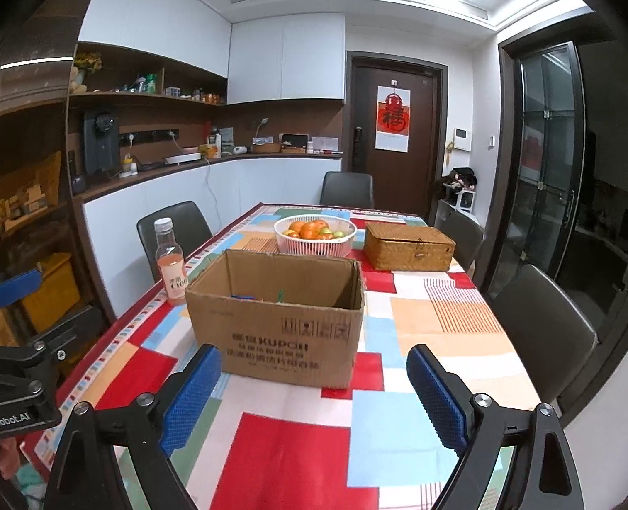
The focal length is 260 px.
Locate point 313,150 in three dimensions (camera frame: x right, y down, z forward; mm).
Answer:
(-2, -954, 2204)

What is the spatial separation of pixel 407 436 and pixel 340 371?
0.444ft

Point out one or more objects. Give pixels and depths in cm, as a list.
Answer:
- open box (277, 319): 29.3 cm
- fruit basket (316, 241): 67.9 cm
- table (434, 315): 50.8 cm

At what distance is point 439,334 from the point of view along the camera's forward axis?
1.482ft

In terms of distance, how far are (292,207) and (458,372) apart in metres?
1.115

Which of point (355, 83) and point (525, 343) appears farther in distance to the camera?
point (355, 83)

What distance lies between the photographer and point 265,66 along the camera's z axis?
170.3 cm

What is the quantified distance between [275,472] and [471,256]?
826 mm

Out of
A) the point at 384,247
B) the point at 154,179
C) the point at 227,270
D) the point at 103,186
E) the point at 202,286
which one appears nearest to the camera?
the point at 202,286

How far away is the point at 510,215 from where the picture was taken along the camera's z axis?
59.94 inches

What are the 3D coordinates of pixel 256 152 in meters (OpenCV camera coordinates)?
(-0.521, -0.933, 2.156)

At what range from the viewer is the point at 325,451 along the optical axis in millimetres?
249

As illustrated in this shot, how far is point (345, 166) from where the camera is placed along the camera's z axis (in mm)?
2262

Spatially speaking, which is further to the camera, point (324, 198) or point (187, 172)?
point (324, 198)

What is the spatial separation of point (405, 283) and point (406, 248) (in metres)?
0.101

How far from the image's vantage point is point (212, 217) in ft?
5.771

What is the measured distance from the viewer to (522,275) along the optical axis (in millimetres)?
547

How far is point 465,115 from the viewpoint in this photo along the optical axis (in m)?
1.878
